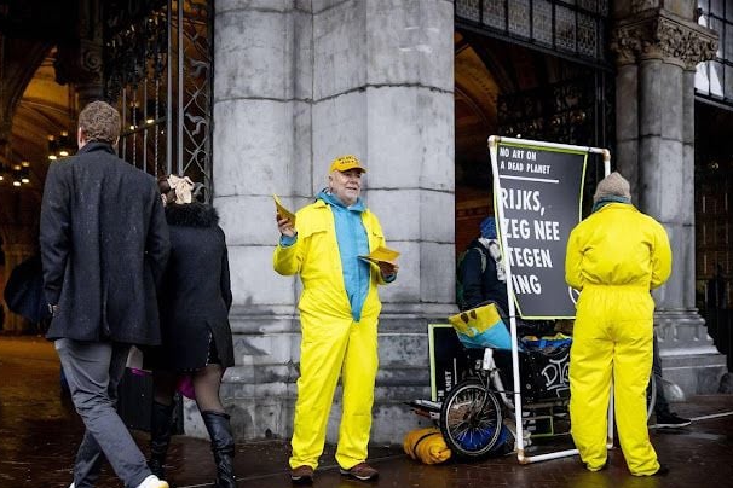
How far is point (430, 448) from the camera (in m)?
6.03
